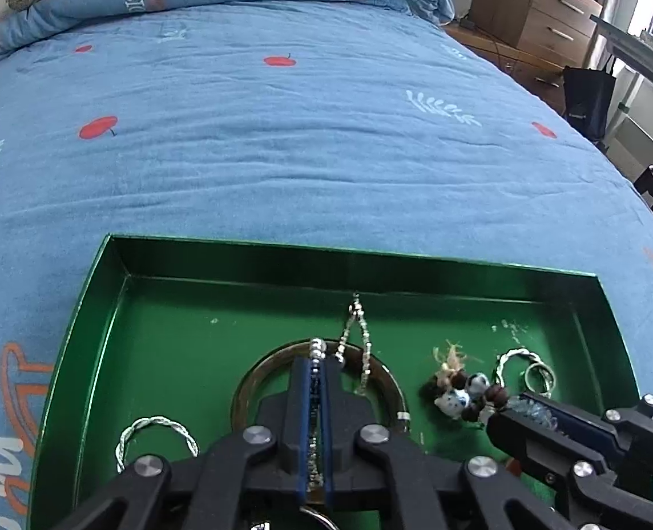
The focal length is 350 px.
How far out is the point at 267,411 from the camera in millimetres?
90

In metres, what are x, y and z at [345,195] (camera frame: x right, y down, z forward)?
(0.013, -0.049, 0.248)

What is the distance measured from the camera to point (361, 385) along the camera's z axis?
154 millimetres

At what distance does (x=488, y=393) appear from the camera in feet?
0.454

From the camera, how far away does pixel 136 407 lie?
5.30 inches

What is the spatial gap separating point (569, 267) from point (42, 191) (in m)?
0.436

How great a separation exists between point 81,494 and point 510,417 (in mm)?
187

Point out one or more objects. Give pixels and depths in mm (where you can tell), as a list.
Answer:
- shallow green tray [104, 300]: 149 mm
- silver chain necklace [361, 340]
- brown bead bracelet [463, 394]

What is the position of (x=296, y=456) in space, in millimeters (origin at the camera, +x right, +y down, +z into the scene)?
(-7, 44, 72)

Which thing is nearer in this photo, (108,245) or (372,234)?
(108,245)

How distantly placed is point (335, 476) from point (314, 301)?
0.383 ft

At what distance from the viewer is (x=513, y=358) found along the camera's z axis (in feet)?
0.575

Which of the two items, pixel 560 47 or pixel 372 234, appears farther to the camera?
pixel 560 47

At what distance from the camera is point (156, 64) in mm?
392

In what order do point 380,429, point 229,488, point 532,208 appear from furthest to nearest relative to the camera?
point 532,208 > point 380,429 > point 229,488

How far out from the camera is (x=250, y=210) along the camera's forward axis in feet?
0.739

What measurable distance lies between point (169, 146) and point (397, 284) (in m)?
0.216

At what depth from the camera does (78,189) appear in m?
0.219
